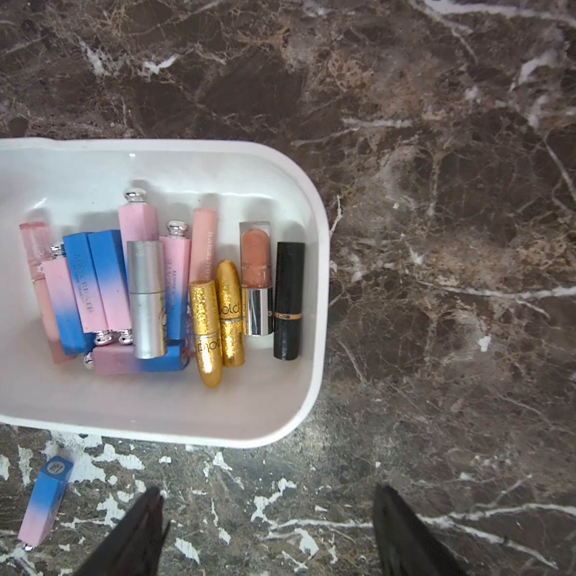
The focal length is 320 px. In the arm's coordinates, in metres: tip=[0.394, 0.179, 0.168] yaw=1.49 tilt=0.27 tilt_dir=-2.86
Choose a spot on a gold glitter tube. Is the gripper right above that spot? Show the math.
Gold glitter tube: at (204, 305)
Where the gripper would land: (287, 323)
Gap right in the picture: about -0.058 m
Gap up in the picture: about 0.012 m
Picture right, in the arm's axes = (cos(yaw), sin(yaw)) = (cos(1.49), sin(1.49)) = (0.081, 0.997)
Picture up, in the arm's axes = (-sin(yaw), cos(yaw)) = (-0.997, 0.081)
Move = gap right * picture right + gap up * picture up = -0.058 * (0.081, 0.997) + 0.012 * (-0.997, 0.081) = (-0.017, -0.057) m
New position = tip + move = (0.394, 0.179) + (-0.017, -0.057) = (0.377, 0.122) m
Length of the move = sqrt((-0.017)^2 + (-0.057)^2) = 0.059 m
Lined up (within 0.02 m)? 0.059 >= 0.02, so no
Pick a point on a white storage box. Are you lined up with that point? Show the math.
White storage box: at (2, 183)
Where the gripper would land: (287, 323)
Gap right in the picture: about -0.195 m
Gap up in the picture: about 0.088 m
Picture right, in the arm's axes = (cos(yaw), sin(yaw)) = (cos(1.49), sin(1.49)) = (0.081, 0.997)
Picture up, in the arm's axes = (-sin(yaw), cos(yaw)) = (-0.997, 0.081)
Move = gap right * picture right + gap up * picture up = -0.195 * (0.081, 0.997) + 0.088 * (-0.997, 0.081) = (-0.104, -0.187) m
New position = tip + move = (0.394, 0.179) + (-0.104, -0.187) = (0.290, -0.008) m
Length of the move = sqrt((-0.104)^2 + (-0.187)^2) = 0.214 m
Lined up (within 0.02 m)? 0.214 >= 0.02, so no
